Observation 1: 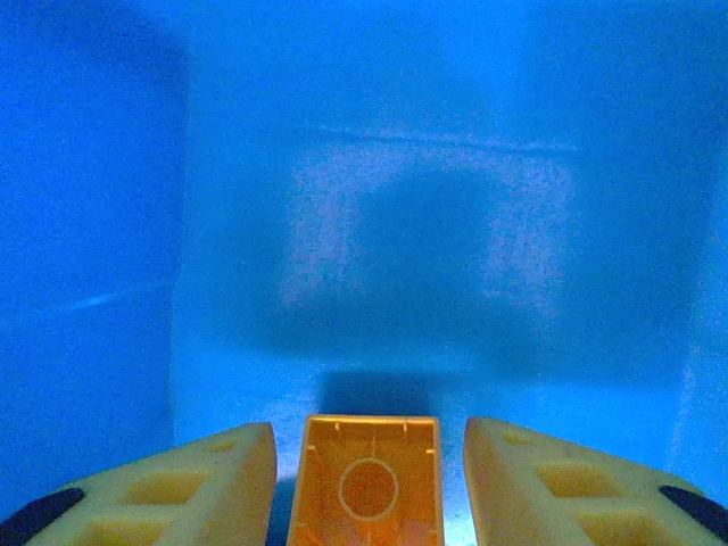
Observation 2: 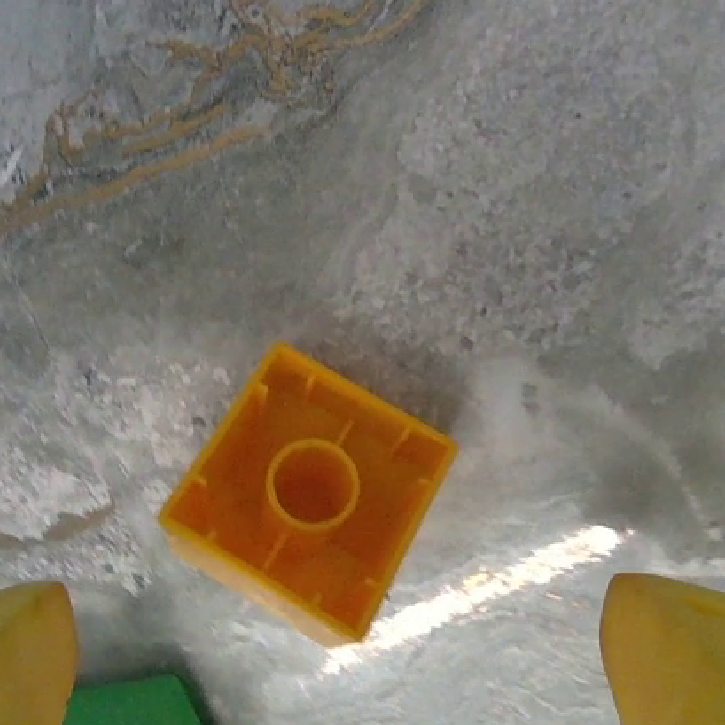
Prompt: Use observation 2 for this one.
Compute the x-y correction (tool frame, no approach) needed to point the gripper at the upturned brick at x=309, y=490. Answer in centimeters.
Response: I'd say 0.5 centimeters left and 0.7 centimeters up.

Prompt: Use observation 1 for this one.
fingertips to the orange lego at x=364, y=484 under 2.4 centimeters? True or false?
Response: true

